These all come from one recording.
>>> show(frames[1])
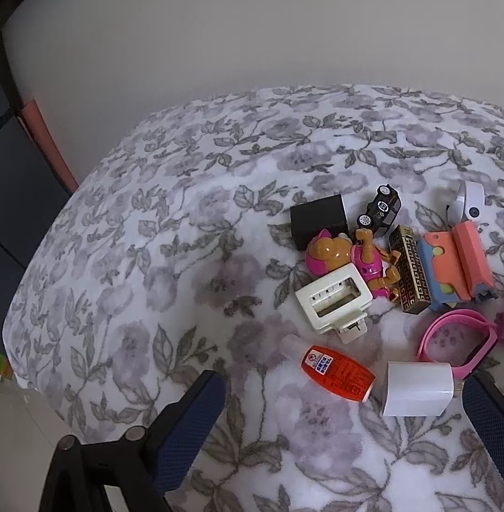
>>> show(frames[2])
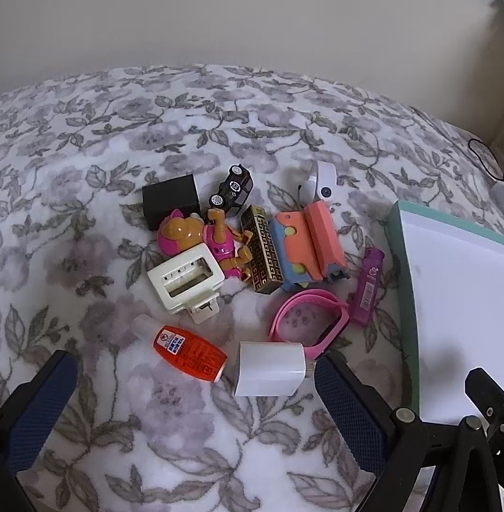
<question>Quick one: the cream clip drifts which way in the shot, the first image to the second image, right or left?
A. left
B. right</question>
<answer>A. left</answer>
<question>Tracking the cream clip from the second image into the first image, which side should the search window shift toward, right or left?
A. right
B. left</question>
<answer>A. right</answer>
